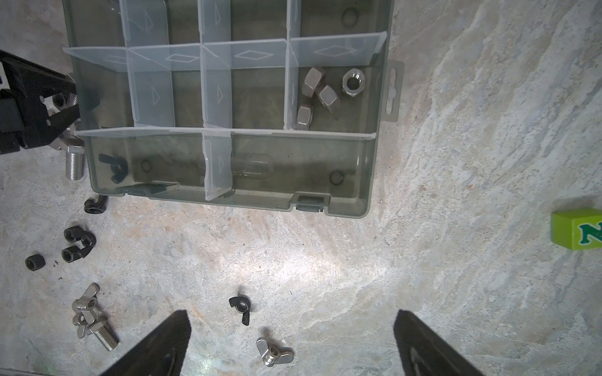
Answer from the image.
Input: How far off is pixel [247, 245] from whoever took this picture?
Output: 27.0 cm
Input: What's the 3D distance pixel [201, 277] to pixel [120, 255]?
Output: 13.2 cm
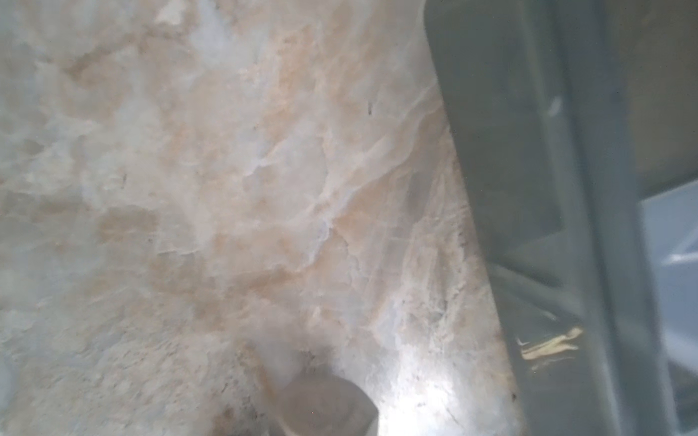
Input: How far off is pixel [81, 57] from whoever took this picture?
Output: 8.0 cm
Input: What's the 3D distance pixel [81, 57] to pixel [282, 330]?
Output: 8.3 cm
